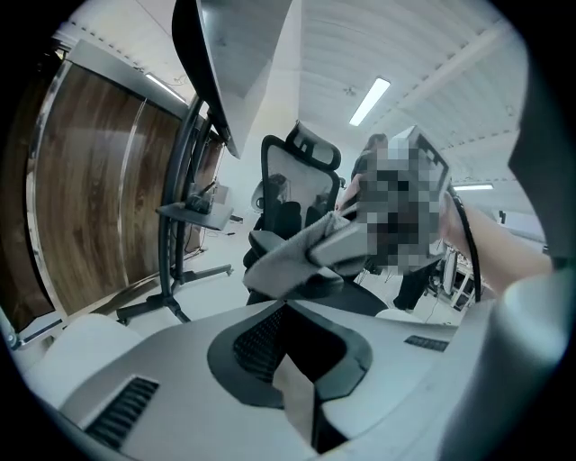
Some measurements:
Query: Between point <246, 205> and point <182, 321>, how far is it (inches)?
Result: ~120.1 in.
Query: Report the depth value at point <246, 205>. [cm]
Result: ~331.7 cm.
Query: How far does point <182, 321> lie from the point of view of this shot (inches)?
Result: ~19.9 in.
